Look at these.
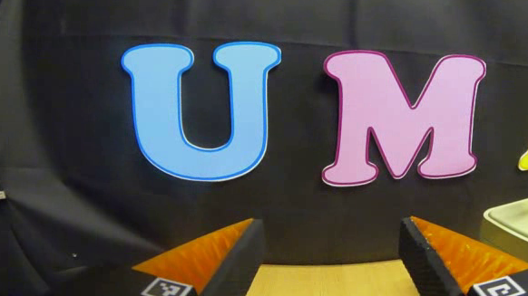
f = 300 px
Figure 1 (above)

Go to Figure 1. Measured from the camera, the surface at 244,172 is 59.2 cm away.
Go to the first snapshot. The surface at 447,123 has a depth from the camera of 51.5 cm.
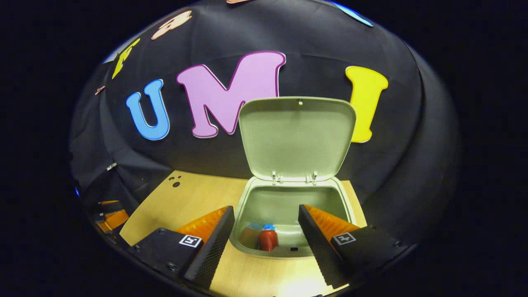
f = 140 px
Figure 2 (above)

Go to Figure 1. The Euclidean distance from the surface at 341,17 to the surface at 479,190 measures 55.0 cm.
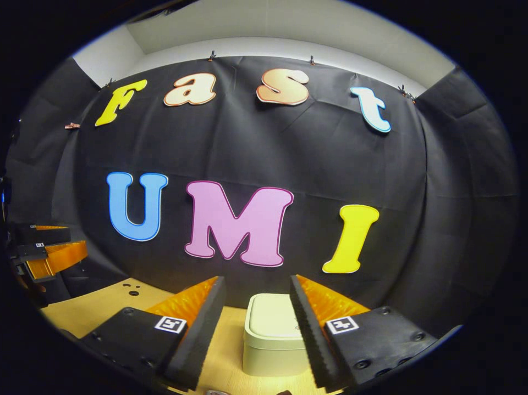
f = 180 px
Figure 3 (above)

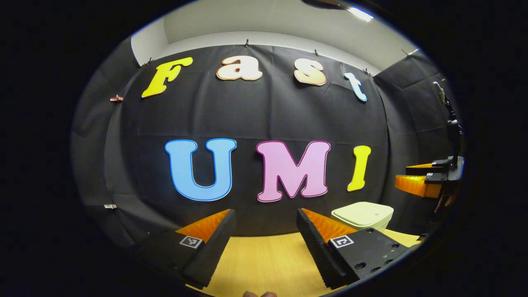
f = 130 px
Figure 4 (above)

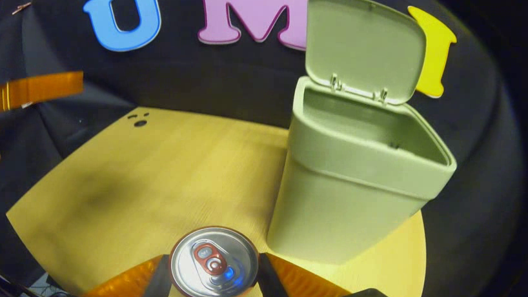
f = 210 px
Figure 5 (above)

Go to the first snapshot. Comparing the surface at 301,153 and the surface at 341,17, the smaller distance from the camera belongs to the surface at 341,17.
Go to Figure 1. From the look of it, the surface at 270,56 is 51.2 cm from the camera.
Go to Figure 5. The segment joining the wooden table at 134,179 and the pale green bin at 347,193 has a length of 47.5 cm.
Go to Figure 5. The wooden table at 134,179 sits 44.1 cm from the camera.
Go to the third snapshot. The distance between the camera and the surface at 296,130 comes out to 53.9 cm.
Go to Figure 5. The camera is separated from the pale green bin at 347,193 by 19.8 cm.
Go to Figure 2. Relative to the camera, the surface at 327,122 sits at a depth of 17.8 cm.
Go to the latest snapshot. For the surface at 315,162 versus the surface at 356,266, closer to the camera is the surface at 315,162.
